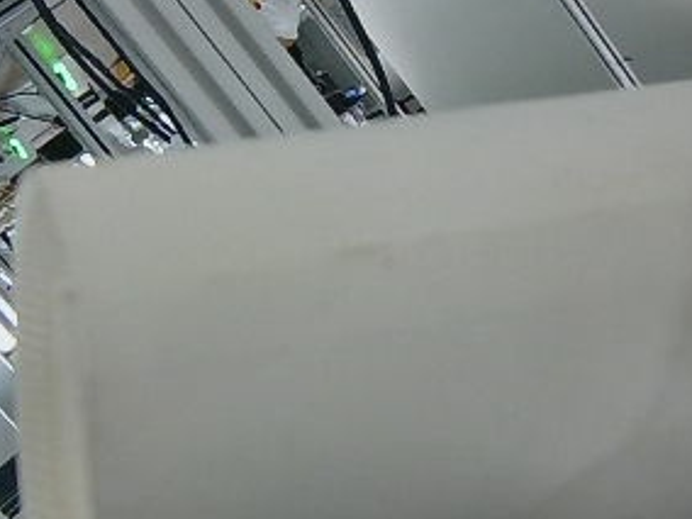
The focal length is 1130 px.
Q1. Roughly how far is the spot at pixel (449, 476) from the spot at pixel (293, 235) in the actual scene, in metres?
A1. I'd say 0.024 metres.

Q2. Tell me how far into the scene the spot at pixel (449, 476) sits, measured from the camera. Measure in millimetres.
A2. It's roughly 96 millimetres from the lens.

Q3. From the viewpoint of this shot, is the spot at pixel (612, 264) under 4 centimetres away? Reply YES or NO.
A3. NO

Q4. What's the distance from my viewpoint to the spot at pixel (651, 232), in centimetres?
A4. The camera is 9.9 centimetres from the spot at pixel (651, 232).

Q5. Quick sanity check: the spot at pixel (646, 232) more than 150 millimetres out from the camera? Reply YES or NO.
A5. NO

